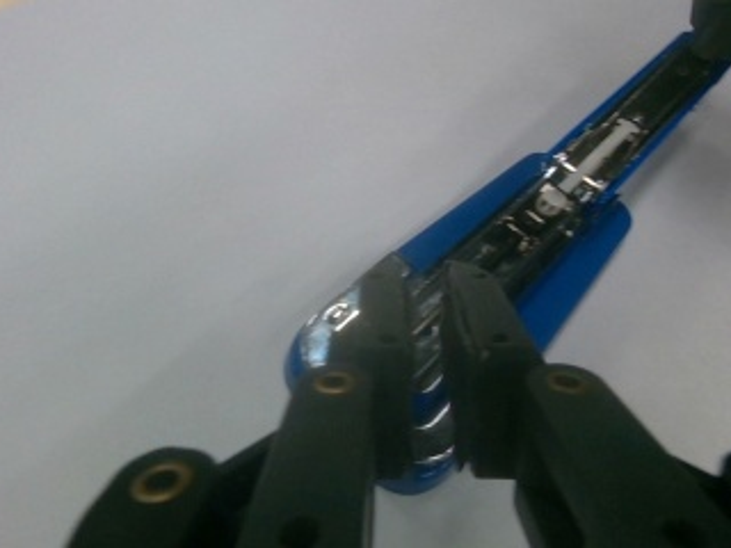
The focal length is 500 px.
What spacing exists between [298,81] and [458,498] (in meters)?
0.176

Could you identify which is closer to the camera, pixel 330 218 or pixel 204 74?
pixel 330 218

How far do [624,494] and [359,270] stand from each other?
127 millimetres

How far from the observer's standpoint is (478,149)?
0.206 metres

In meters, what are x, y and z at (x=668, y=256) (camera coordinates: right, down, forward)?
(0.116, -0.007, 0.186)

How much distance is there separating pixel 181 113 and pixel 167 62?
32 millimetres

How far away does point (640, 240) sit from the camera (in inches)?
7.44

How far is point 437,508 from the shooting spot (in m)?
0.133

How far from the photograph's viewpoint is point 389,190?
0.190m

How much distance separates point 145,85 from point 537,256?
6.73 inches

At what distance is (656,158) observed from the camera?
21.5 cm

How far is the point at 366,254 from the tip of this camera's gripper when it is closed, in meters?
0.063

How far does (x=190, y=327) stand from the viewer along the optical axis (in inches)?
6.02

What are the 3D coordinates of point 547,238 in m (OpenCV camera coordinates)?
(0.054, -0.011, 0.147)

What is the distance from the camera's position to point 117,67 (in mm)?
210

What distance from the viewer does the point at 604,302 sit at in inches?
6.78

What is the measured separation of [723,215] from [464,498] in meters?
0.162

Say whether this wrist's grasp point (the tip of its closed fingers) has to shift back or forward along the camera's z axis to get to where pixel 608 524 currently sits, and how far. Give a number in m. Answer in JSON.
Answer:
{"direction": "back", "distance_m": 0.067}

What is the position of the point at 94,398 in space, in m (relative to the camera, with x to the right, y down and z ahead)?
(-0.076, 0.035, 0.139)

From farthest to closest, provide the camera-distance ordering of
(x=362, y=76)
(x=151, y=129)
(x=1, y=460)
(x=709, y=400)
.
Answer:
(x=362, y=76) → (x=151, y=129) → (x=709, y=400) → (x=1, y=460)

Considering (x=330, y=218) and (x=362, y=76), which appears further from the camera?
(x=362, y=76)

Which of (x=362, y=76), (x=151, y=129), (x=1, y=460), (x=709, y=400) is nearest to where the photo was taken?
(x=1, y=460)

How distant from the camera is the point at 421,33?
0.804 ft

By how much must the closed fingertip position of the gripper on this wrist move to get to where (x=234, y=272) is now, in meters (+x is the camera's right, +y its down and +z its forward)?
(-0.055, -0.008, 0.051)

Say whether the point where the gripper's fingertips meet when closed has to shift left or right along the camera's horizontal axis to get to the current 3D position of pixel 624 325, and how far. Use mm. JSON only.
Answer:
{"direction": "right", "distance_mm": 78}

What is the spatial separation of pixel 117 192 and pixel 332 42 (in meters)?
0.123

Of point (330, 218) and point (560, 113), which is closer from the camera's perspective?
point (330, 218)
